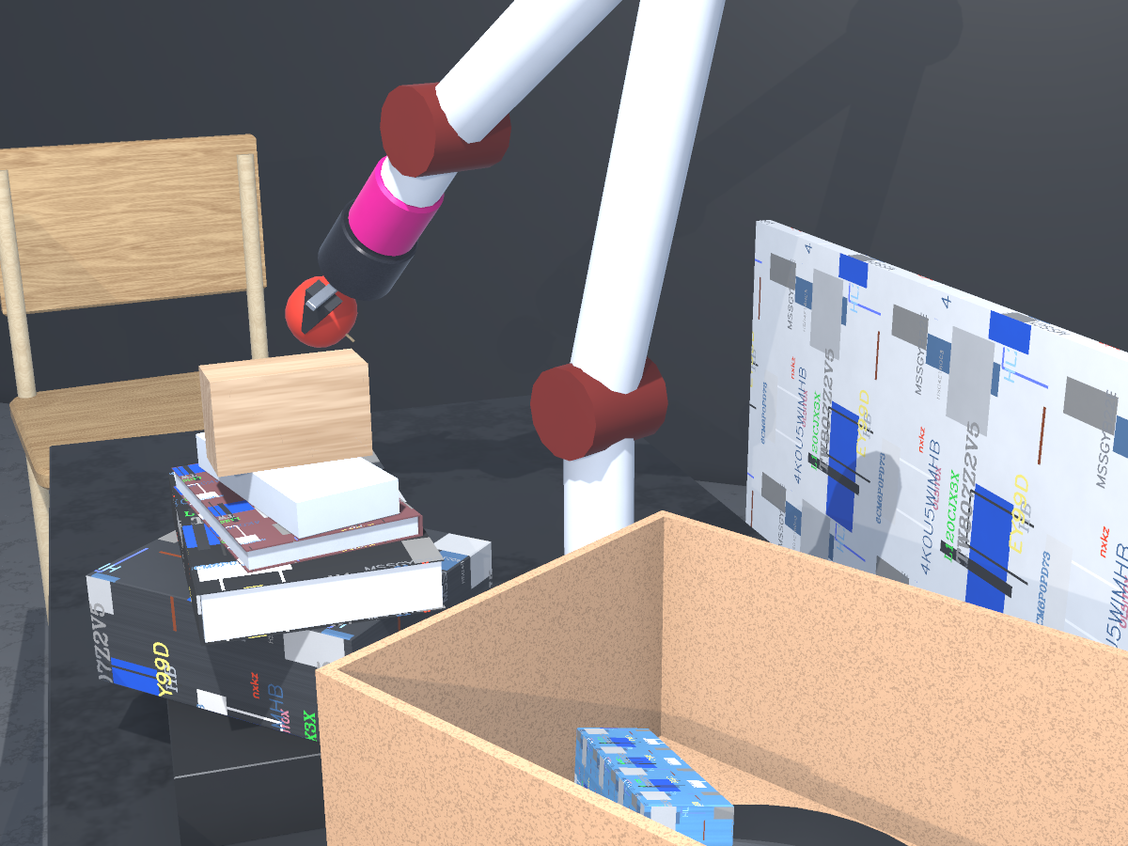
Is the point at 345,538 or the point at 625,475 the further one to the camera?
the point at 625,475

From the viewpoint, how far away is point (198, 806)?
886 mm

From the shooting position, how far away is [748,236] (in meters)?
3.018

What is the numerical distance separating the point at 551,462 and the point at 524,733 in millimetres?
690

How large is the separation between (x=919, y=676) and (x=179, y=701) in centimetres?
48.3

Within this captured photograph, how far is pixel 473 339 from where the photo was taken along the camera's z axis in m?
3.303

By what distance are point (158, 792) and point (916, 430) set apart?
0.902 meters

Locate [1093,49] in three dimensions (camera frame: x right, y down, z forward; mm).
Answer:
(993, -701, 2694)

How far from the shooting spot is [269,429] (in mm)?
935

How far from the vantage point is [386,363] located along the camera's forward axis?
11.143ft

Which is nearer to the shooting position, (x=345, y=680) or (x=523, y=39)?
(x=345, y=680)

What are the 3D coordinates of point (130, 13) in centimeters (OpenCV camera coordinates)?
(-100.9, -95.3, 334.3)

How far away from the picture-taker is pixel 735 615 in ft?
3.094

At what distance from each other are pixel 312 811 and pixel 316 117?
256.7 cm

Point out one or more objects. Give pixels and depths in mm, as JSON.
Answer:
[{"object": "box", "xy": [651, 782], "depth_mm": 745}]

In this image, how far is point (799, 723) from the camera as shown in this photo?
929mm

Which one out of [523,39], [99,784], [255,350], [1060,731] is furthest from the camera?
[255,350]

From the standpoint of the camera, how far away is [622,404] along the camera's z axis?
42.63 inches
